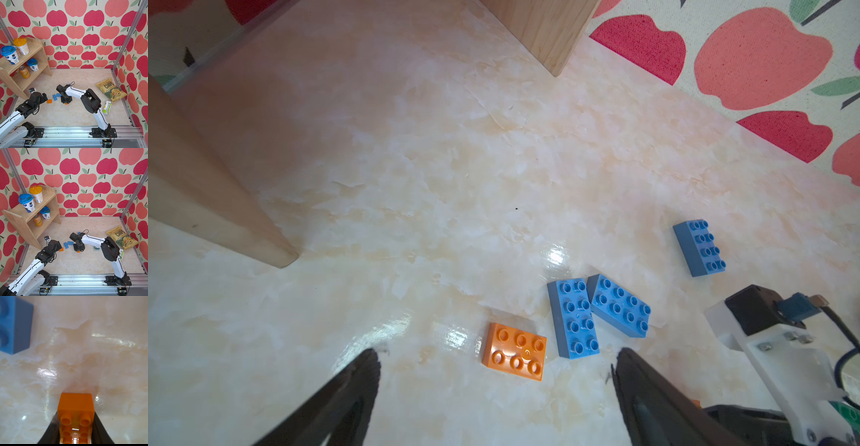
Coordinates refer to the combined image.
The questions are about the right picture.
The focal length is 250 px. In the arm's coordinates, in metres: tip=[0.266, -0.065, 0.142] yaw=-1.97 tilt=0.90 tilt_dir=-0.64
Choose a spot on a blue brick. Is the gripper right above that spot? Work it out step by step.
Blue brick: at (574, 318)
Where the gripper would land: (456, 343)
Error right in the picture ≈ 0.105 m
Error up in the picture ≈ 0.018 m
Picture right, in the arm's axes = (cos(yaw), sin(yaw)) = (cos(-1.97), sin(-1.97)) = (-0.389, -0.921)
Picture up, in the arm's axes = (-sin(yaw), cos(yaw)) = (0.921, -0.389)
Move = error right * picture right + error up * picture up = 0.105 * (-0.389, -0.921) + 0.018 * (0.921, -0.389) = (-0.024, -0.104) m
Goal = tip + move = (0.266, -0.065) + (-0.024, -0.104) = (0.242, -0.169) m
Length of the move = sqrt((-0.024)^2 + (-0.104)^2) = 0.107 m
Lined up (within 0.02 m)? 0.107 >= 0.02, so no
